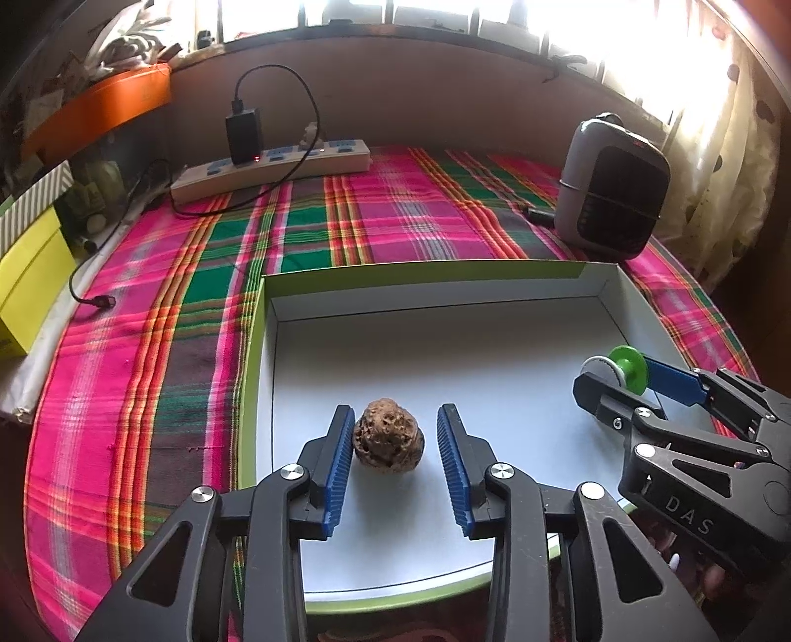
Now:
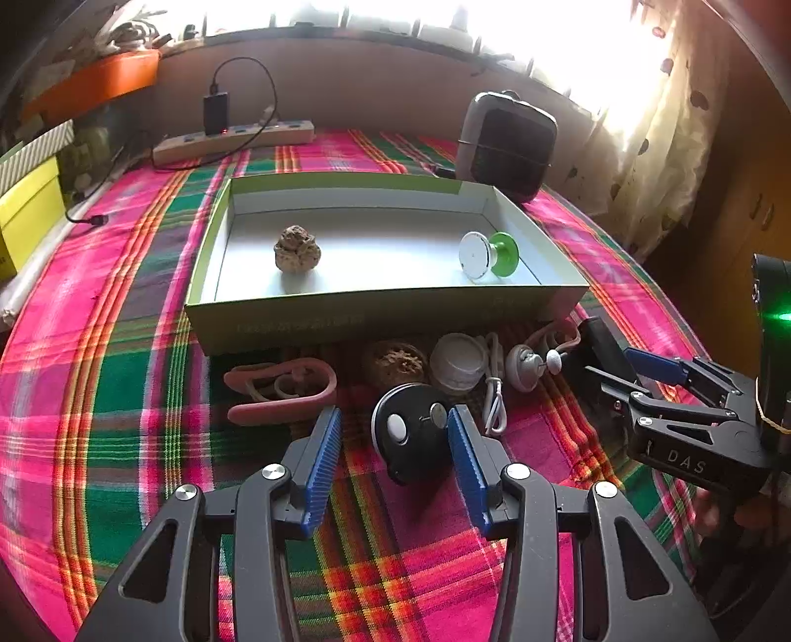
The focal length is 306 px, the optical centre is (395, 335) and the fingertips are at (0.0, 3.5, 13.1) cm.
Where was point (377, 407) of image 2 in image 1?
out of view
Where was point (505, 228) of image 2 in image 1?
[630, 331]
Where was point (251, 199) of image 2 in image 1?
[300, 302]
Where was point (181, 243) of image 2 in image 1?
[207, 370]
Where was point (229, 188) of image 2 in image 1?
[265, 288]
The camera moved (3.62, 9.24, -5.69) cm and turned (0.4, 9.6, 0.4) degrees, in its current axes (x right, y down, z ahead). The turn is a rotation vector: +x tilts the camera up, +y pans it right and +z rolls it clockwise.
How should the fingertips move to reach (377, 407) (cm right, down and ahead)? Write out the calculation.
Same point in image 1: out of view, so can't triangulate
Depth ≈ 10.9 cm
Right of the camera = (x - centre x) * depth / focal length = (377 - 395) * 10.9 / 306 = -0.6 cm
Down from the camera = (y - centre y) * depth / focal length = (407 - 335) * 10.9 / 306 = 2.6 cm
Offset = (right, down, depth) - fingertips = (-0.6, 2.6, 10.9) - (0.0, 3.5, 13.1) = (-0.6, -0.9, -2.2) cm
Between the fingers? maybe
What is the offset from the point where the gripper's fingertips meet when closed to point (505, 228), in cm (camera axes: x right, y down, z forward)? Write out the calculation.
Same point in image 1: (630, 331)
Lens distortion: too large to triangulate
Depth ≈ 25.7 cm
Right of the camera ≈ 10.2 cm
Down from the camera ≈ -10.0 cm
Offset = (right, down, depth) - fingertips = (10.2, -10.0, 25.7) - (0.0, 3.5, 13.1) = (10.2, -13.5, 12.6) cm
Between the fingers? no
